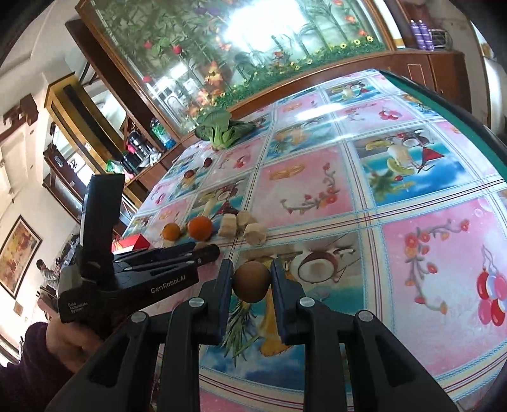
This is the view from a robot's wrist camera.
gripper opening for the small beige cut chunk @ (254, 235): 2.2 centimetres
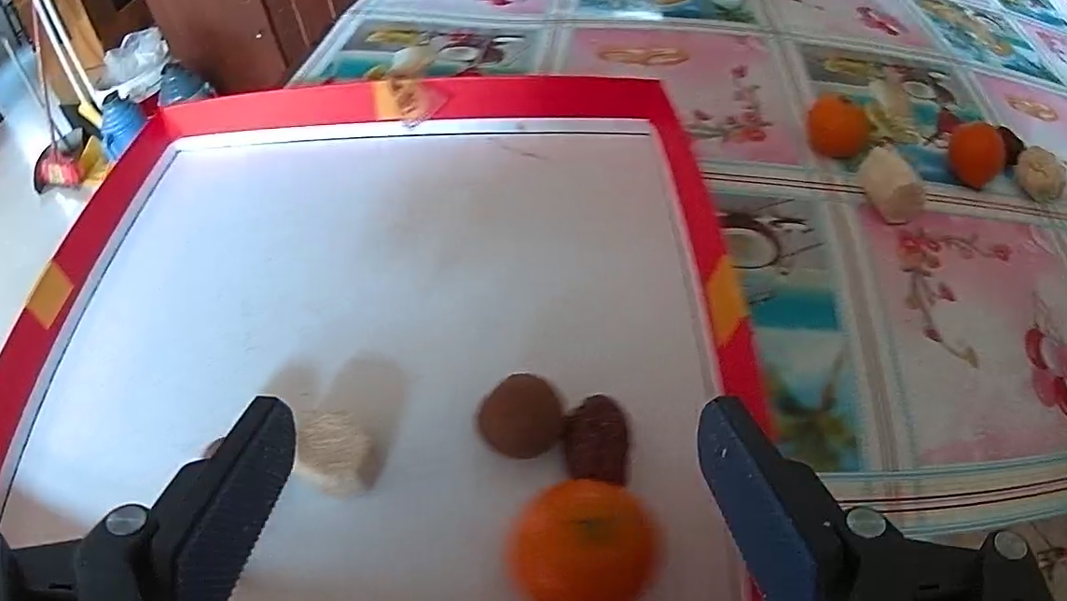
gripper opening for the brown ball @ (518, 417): 2.2 centimetres
